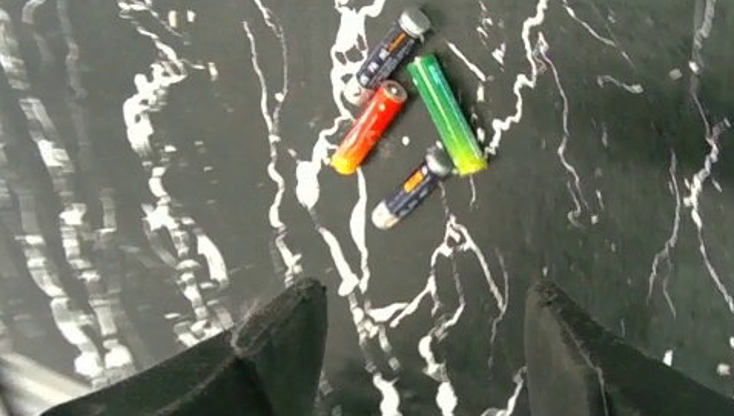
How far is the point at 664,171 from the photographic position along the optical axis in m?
0.195

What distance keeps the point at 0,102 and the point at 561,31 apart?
341mm

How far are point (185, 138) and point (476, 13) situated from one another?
0.546 feet

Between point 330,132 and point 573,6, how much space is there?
11.2 cm

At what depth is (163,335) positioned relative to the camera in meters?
0.408

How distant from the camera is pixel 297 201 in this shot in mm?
297

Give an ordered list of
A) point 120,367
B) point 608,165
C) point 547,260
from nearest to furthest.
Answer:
point 608,165, point 547,260, point 120,367

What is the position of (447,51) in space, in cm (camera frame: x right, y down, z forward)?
(2.8, -5.3, 22.5)

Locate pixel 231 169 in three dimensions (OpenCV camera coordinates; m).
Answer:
(-0.061, -0.017, 0.314)

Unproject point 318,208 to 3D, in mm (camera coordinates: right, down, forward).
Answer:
(-20, 0, 291)

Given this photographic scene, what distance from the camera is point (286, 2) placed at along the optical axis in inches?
10.17

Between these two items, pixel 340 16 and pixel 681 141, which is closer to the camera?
pixel 681 141

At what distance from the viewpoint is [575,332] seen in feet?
0.341

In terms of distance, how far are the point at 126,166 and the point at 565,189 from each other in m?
0.239

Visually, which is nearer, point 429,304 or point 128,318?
point 429,304

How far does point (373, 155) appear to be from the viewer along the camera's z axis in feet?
0.858

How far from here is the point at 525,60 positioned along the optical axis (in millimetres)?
209

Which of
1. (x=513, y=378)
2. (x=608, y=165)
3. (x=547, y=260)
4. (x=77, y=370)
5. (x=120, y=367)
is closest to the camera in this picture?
(x=608, y=165)

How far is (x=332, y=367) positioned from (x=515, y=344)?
0.107 metres

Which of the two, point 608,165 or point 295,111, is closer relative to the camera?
point 608,165

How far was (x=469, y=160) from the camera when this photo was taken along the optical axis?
0.739ft

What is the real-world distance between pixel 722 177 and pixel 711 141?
0.011 m

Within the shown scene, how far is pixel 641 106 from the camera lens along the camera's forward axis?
0.192 m
